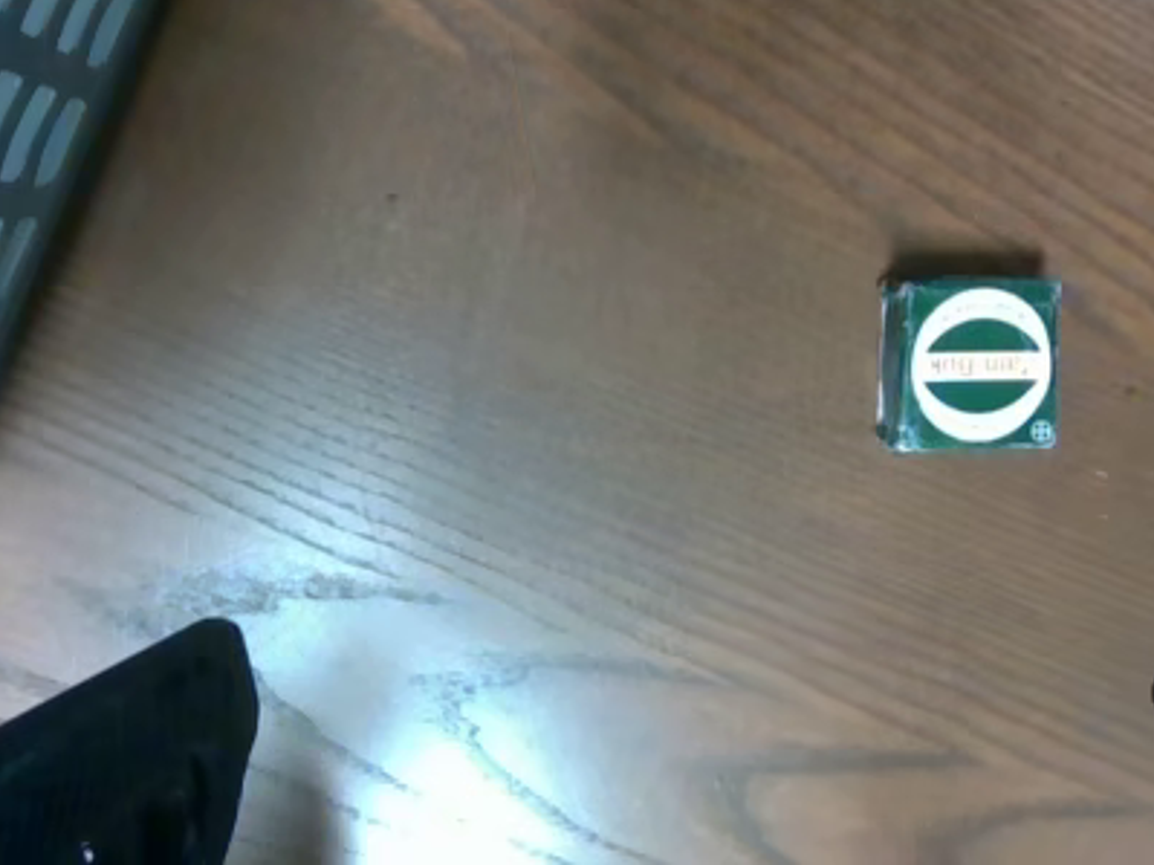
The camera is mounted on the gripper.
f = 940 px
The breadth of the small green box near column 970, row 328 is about 6.6 cm.
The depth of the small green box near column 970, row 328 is 34.2 cm.
